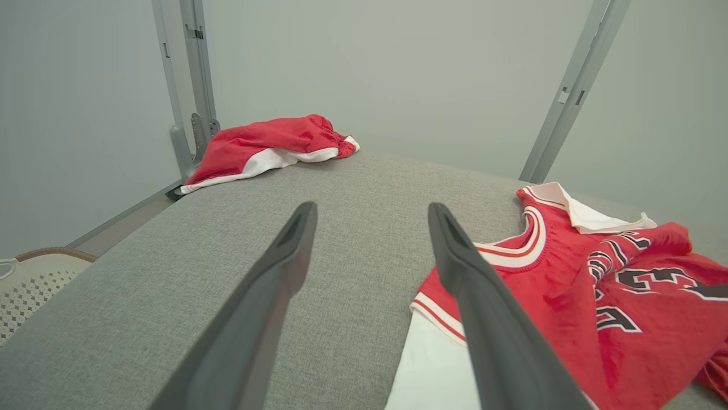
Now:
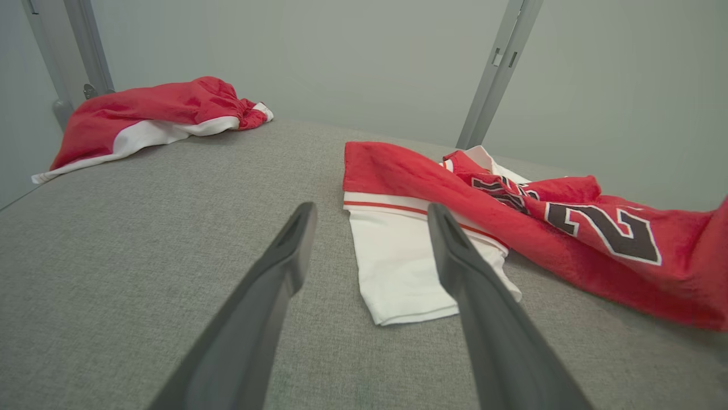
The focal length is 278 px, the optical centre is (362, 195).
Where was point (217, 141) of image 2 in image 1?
[320, 167]
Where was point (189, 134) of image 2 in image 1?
[297, 160]
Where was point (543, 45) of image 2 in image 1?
[612, 84]
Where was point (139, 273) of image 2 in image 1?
hidden
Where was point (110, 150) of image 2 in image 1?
[240, 170]
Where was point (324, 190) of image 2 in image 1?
[414, 213]
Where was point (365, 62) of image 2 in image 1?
[434, 100]
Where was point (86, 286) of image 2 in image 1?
[246, 273]
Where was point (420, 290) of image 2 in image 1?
hidden
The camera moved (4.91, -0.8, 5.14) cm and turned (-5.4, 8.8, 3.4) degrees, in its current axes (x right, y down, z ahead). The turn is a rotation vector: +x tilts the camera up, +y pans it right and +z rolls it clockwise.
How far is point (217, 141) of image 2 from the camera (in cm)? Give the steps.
Match in image 1: (320, 167)
Lens distortion: small
Without the rotation = (320, 167) rotated by (5.4, -8.8, -3.4) degrees = (271, 143)
Disparity in x = 271 - 217 = 54 px
Pixels from centre = 271 - 362 = -91 px
Depth = (focal length * move right - pixels from centre * move ahead) / disparity = (278 * 4.91 - (-91) * 5.14) / 54 = (1364.98 - (-467.74)) / 54 = 1832.72 / 54 = 33.9 cm
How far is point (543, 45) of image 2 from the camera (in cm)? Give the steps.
Match in image 1: (612, 84)
Lens distortion: too large to triangulate
Estimated depth ~ 59.4 cm
